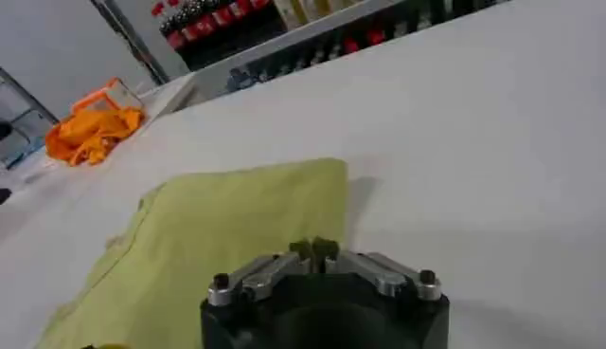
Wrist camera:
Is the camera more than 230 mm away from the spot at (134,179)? Yep
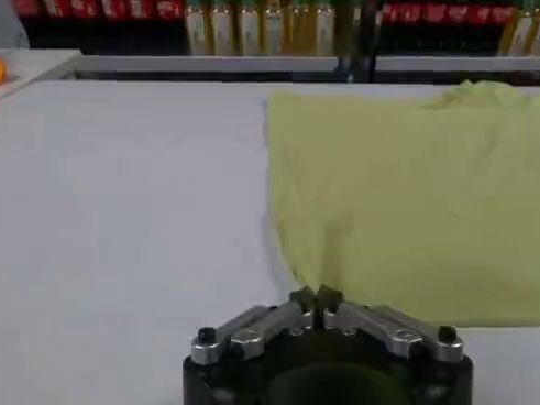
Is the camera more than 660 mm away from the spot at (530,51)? Yep
